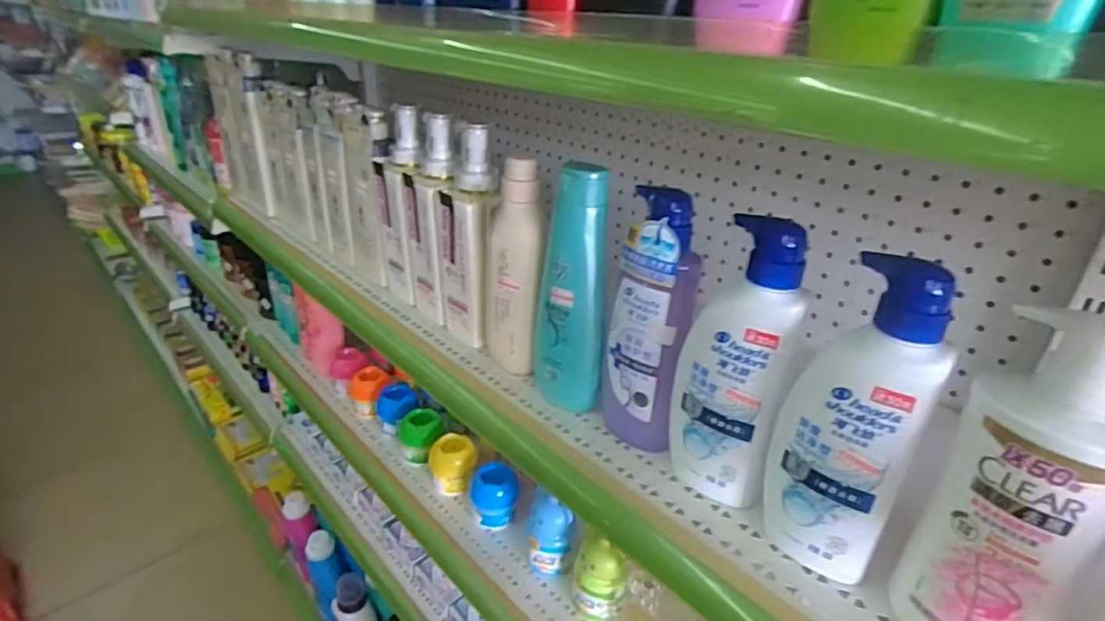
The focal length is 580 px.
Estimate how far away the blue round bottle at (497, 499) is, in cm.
77.7
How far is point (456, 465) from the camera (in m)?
0.791
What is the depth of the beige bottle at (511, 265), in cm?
55.8
